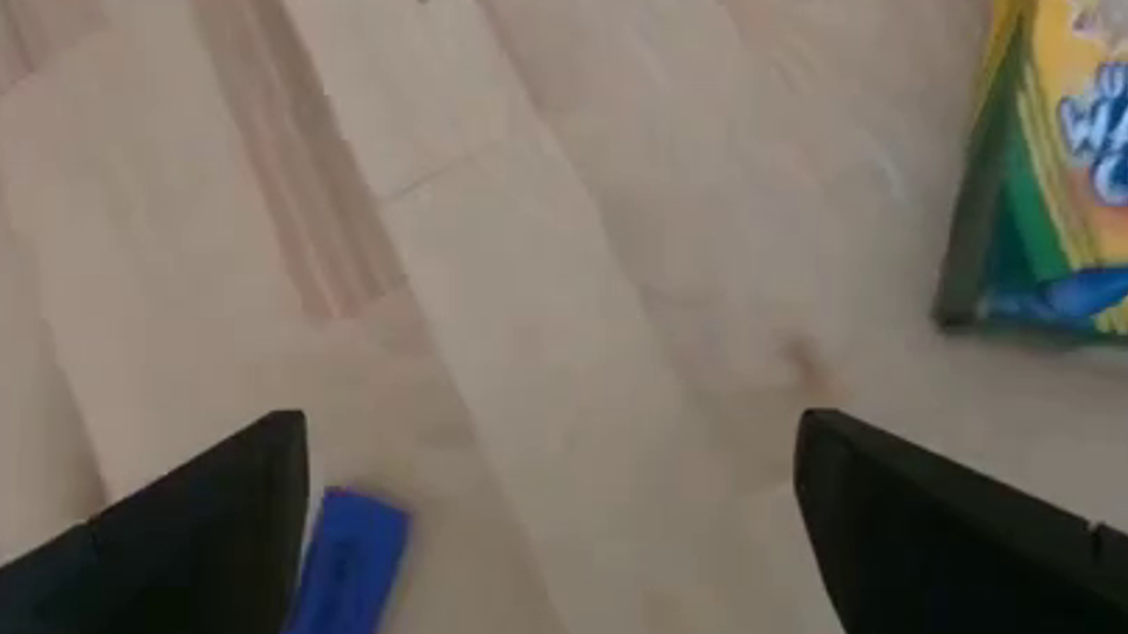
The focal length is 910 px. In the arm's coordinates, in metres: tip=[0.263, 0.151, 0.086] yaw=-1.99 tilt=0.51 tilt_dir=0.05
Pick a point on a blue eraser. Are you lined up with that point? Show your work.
Blue eraser: at (342, 593)
Going straight down, the gripper lands at: (617, 410)
Offset right in the image ≈ -0.062 m
Offset up in the image ≈ -0.042 m
Image right, in the arm's axes = (cos(yaw), sin(yaw)) = (cos(-1.99), sin(-1.99)) = (-0.407, -0.913)
Image up, in the arm's axes = (-sin(yaw), cos(yaw)) = (0.913, -0.407)
Move = offset right × image right + offset up × image up = -0.062 × (-0.407, -0.913) + (-0.042) × (0.913, -0.407) = (-0.013, 0.074) m
New position = tip + move = (0.263, 0.151) + (-0.013, 0.074) = (0.250, 0.225) m
Distance to move = √((-0.013)² + 0.074²) = 0.075 m
Lined up (within 0.02 m)? 0.075 ≥ 0.02, so no
